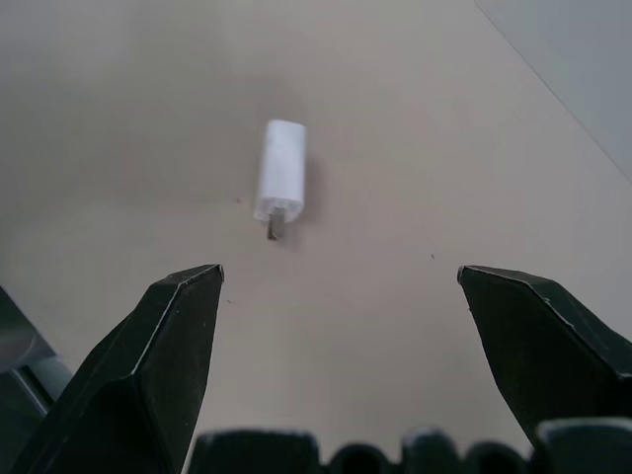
Question: Hey, which is nearer the camera, the point at (537, 415) or the point at (214, 271)?
Answer: the point at (537, 415)

Question: Calculate the distance from the point at (140, 319) to the point at (276, 261).
Answer: 15.3 centimetres

Question: Distance of the point at (140, 319) from the lens?
Answer: 6.7 centimetres

Question: closest to cam between the point at (251, 221) and the point at (151, 339)?
Answer: the point at (151, 339)

Question: Is the point at (108, 346) at less than 10 centimetres from the camera? (Y/N)
Answer: Y

